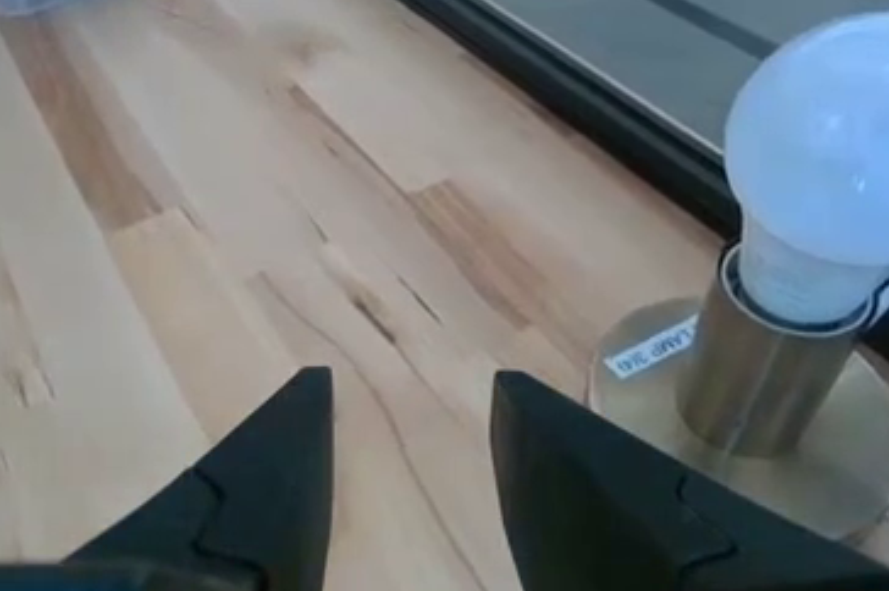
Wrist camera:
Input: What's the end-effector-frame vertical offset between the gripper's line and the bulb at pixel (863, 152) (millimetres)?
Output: 21 mm up
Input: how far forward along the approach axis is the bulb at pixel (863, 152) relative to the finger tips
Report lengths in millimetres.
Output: 66 mm
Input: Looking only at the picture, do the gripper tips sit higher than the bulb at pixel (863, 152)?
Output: no
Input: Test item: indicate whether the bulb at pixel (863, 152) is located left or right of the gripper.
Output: right
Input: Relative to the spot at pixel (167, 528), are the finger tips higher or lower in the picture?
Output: higher
